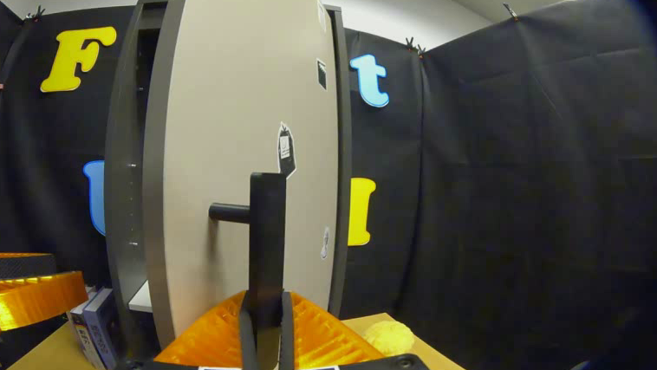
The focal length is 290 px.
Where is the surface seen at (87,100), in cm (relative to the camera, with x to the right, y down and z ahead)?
(-78.0, -31.6, 61.4)

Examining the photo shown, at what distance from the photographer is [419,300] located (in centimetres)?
112.0

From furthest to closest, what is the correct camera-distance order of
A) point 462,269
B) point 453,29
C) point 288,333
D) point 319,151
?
point 453,29, point 462,269, point 319,151, point 288,333

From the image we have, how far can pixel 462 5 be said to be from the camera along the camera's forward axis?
182.2 centimetres

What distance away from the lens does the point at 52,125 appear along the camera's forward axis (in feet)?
1.813

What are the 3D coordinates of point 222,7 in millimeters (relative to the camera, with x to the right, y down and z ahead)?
(-58, -123, 127)

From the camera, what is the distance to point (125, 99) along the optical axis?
0.338 metres

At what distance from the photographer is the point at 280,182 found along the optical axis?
0.118m

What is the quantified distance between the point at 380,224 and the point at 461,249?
366 millimetres

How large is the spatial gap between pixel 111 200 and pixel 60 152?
0.608 meters

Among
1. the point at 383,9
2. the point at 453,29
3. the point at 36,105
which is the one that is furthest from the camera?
the point at 453,29

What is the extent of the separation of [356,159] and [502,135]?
58.1 cm

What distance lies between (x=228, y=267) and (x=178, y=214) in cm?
5.5

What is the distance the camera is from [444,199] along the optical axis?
3.599 feet

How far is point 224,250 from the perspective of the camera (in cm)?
14.2

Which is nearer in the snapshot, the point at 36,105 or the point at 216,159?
the point at 216,159

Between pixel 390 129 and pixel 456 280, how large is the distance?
2.465 ft

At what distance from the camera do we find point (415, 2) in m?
1.534

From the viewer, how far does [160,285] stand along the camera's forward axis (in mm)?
100

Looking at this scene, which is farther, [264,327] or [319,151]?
[319,151]

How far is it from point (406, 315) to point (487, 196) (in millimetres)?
713

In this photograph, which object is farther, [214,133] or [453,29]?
[453,29]

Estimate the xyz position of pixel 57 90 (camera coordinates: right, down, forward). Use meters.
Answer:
(-0.912, -0.366, 0.554)
